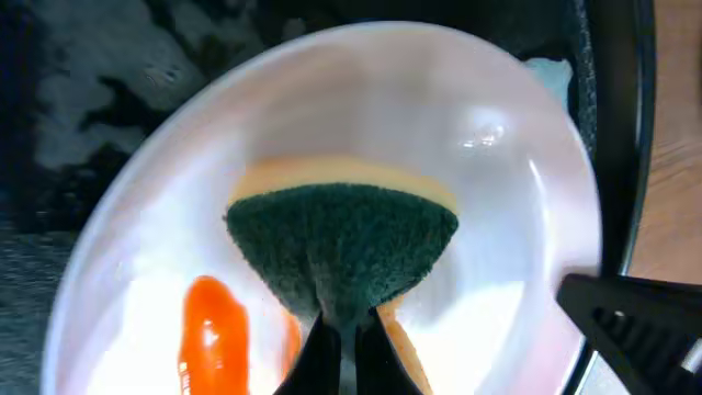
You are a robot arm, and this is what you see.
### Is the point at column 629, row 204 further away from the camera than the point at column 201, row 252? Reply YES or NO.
YES.

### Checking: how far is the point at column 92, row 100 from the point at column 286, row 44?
roughly 0.052 meters

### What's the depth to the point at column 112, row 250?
Its depth is about 0.095 meters.

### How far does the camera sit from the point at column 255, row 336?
It's 0.121 meters away.

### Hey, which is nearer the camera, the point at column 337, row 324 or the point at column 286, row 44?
That would be the point at column 337, row 324.

